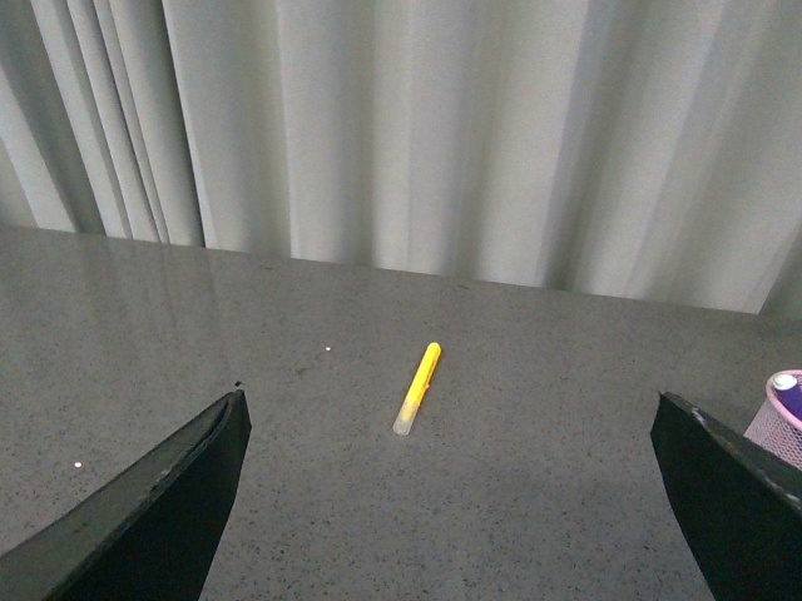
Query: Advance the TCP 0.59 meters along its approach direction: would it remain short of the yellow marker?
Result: no
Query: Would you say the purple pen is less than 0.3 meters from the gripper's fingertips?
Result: no
